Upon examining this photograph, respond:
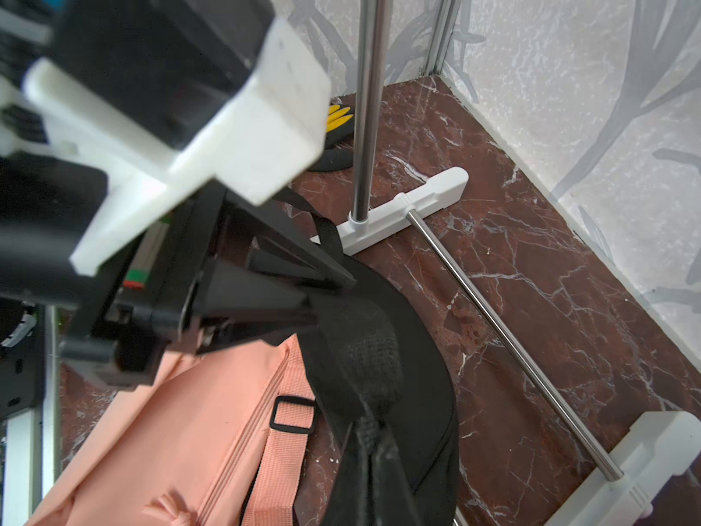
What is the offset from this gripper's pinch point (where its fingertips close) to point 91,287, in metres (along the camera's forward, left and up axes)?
(0.007, 0.090, 0.044)

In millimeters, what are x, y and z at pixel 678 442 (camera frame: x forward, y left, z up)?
(283, -339, -172)

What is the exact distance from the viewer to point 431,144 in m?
0.534

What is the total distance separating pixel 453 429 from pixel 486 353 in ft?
0.384

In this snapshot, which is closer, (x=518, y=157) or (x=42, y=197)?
(x=42, y=197)

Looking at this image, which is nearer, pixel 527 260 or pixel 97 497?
pixel 97 497

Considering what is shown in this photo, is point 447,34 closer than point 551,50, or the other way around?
point 551,50

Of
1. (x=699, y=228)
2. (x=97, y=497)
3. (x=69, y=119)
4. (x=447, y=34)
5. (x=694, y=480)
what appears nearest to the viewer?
(x=69, y=119)

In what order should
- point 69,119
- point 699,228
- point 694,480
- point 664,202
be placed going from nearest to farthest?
point 69,119 → point 694,480 → point 699,228 → point 664,202

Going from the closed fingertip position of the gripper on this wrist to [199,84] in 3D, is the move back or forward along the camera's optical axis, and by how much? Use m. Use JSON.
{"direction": "back", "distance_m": 0.040}

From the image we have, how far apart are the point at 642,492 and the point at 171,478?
0.434 metres

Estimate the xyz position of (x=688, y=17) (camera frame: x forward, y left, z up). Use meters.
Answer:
(0.307, -0.375, 0.253)

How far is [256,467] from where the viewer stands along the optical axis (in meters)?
0.281

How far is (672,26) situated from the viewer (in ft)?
1.050

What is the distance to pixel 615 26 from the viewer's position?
14.38 inches

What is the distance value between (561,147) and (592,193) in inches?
3.44

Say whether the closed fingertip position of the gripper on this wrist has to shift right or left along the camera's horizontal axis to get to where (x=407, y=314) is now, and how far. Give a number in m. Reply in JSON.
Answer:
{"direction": "right", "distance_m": 0.063}

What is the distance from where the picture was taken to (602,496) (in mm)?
270

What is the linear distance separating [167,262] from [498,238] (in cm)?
44.8

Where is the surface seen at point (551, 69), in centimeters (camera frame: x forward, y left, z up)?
(45.4, -32.2, 28.7)

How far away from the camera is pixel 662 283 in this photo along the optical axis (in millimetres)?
401

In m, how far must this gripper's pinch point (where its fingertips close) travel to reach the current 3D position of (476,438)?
0.294

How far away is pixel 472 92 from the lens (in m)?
0.610

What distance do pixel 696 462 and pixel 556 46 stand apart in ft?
1.782

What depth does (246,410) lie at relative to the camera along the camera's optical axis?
0.965ft

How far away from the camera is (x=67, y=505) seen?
24.4 centimetres

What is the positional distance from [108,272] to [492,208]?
0.491m
